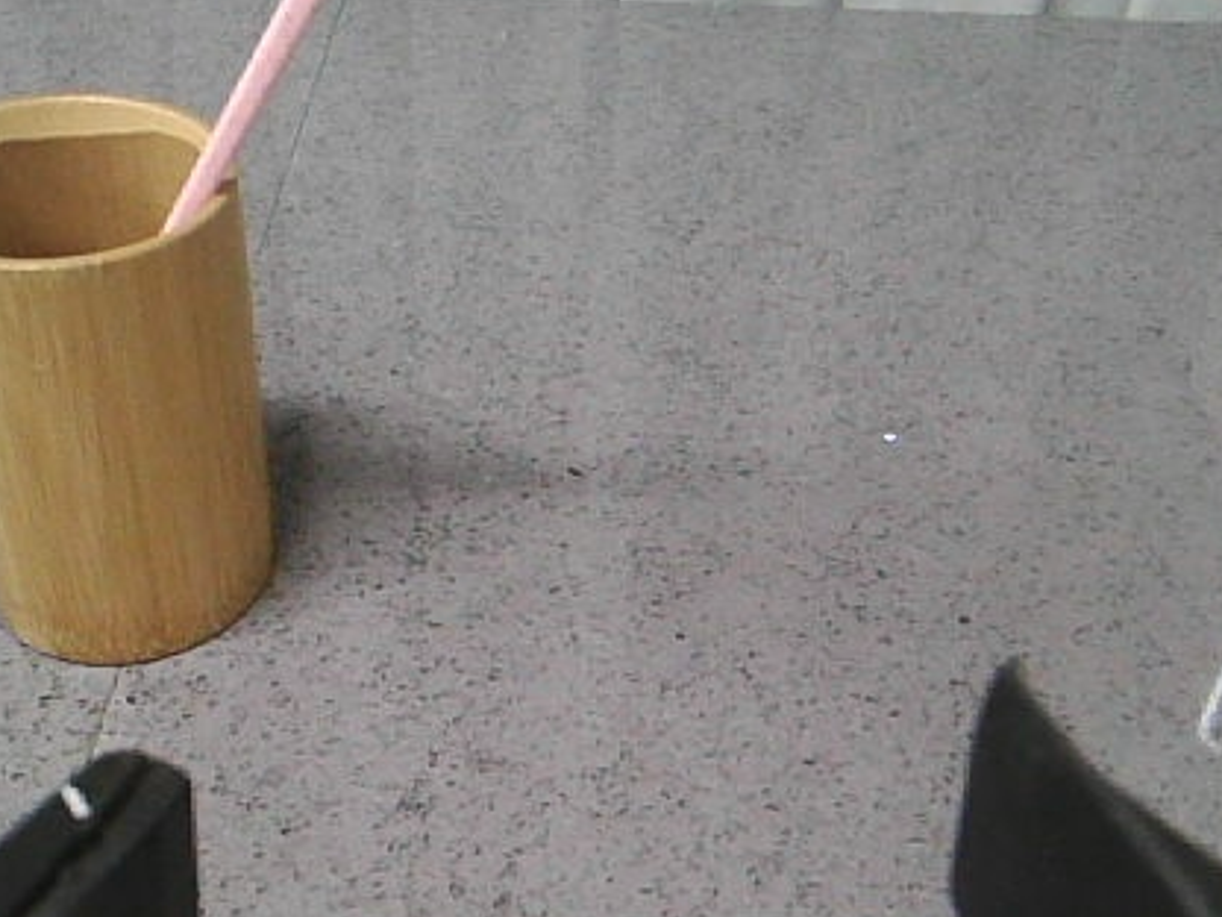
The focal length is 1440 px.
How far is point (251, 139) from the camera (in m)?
0.623
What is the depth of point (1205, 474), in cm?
47.5
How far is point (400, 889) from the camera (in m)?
0.350
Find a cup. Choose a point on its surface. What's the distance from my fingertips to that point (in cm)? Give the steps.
Where the fingertips would meet: at (577, 844), depth ≈ 11.7 cm
Cup: at (83, 333), depth ≈ 32.7 cm
Ahead = object depth - fingertip depth = 32.7 - 11.7 = 21.0 cm
Right of the fingertips ≈ -10.6 cm
Down from the fingertips ≈ -5.8 cm
Distance = sqrt(ahead^2 + right^2 + down^2) = sqrt(21.0^2 + (-10.6)^2 + (-5.8)^2) = 24.2 cm
